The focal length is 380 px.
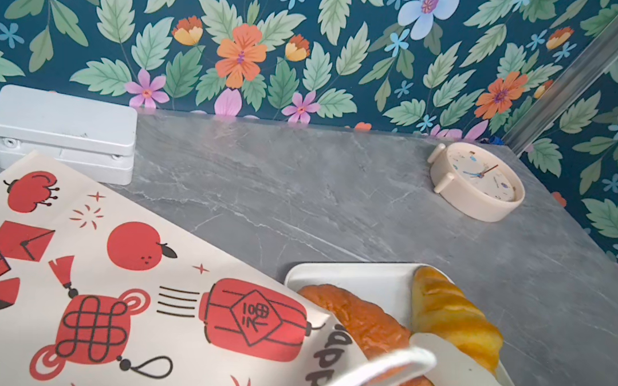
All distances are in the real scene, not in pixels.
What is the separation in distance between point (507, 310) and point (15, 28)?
667mm

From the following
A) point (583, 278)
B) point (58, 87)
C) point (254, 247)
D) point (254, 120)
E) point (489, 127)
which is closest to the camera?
point (254, 247)

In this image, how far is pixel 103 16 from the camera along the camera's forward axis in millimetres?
436

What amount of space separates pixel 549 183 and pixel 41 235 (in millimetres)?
881

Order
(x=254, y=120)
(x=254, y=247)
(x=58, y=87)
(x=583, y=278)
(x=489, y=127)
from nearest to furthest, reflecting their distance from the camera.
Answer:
(x=254, y=247)
(x=58, y=87)
(x=254, y=120)
(x=583, y=278)
(x=489, y=127)

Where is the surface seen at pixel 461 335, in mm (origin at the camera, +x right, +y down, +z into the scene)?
(137, 127, 393)

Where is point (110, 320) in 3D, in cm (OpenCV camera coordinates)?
(-10.6, 6.4, 18.3)

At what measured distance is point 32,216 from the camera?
0.738ft

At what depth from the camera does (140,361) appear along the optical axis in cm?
17.5

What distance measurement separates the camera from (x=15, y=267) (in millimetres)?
193

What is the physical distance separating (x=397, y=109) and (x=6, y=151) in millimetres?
595

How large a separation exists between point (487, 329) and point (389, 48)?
15.80 inches

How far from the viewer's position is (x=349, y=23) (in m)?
0.584

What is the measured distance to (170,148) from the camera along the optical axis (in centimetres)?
46.9

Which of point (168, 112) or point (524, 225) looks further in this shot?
point (524, 225)

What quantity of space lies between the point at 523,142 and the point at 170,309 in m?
0.846

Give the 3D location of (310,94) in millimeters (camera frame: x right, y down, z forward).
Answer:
(-7, -141, 634)

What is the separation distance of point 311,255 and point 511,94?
1.802ft

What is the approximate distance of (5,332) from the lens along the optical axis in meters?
0.166

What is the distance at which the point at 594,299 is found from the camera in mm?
615

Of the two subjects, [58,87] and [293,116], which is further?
[293,116]

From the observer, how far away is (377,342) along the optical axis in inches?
12.93

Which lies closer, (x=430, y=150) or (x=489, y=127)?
(x=430, y=150)
